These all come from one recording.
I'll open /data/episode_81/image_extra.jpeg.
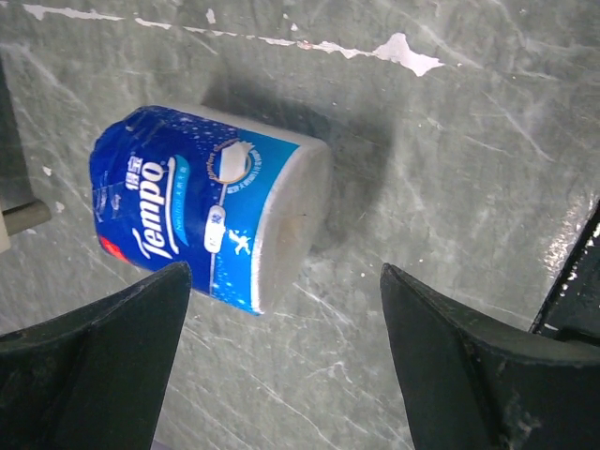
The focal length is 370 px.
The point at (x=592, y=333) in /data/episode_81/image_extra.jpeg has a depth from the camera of 0.231 metres.
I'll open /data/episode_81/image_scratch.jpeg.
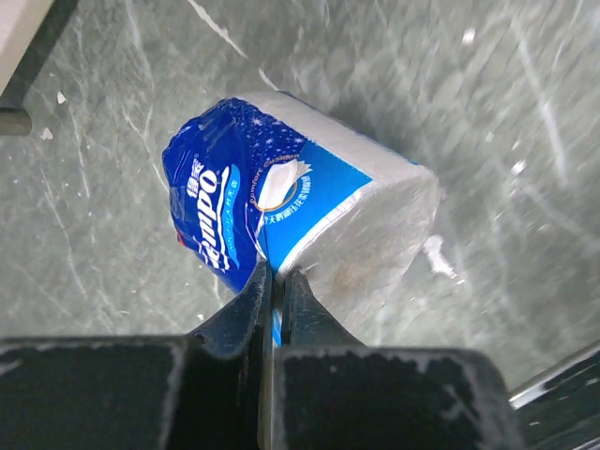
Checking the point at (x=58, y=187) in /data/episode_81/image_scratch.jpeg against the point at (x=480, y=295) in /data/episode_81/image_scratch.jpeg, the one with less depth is the point at (x=480, y=295) in /data/episode_81/image_scratch.jpeg.
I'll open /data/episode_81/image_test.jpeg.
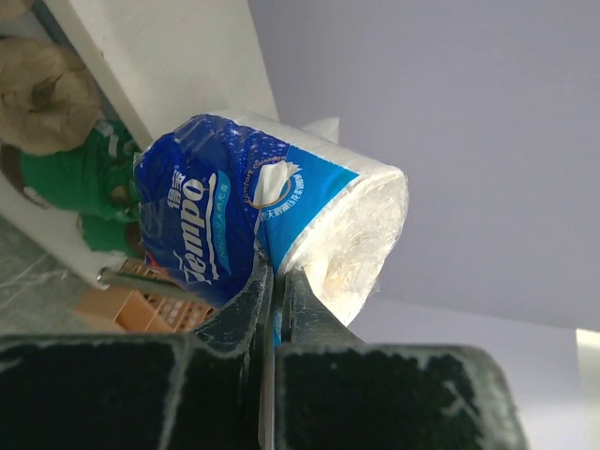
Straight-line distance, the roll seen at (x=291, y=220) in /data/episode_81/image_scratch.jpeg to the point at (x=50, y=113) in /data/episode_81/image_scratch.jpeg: 0.315 metres.
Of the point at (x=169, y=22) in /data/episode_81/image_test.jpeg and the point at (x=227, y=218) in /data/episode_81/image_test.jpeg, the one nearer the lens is the point at (x=227, y=218) in /data/episode_81/image_test.jpeg.
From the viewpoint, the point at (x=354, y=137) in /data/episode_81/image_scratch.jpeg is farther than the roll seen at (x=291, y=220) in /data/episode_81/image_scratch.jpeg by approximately 0.025 metres.
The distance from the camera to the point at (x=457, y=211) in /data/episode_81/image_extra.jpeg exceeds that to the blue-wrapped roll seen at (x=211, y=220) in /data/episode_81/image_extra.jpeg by 0.055 metres.
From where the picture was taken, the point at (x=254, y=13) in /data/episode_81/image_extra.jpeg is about 0.231 metres away.
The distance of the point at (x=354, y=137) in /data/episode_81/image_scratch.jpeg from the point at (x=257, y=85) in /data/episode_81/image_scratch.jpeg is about 0.152 metres.
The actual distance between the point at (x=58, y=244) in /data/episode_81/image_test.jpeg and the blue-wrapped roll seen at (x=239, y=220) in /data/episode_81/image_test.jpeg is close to 0.466 metres.
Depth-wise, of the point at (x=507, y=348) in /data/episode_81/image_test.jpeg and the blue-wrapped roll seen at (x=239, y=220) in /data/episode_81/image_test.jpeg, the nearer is the blue-wrapped roll seen at (x=239, y=220) in /data/episode_81/image_test.jpeg.
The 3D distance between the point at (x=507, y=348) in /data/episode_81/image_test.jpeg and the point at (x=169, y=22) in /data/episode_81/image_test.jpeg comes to 0.843 metres.
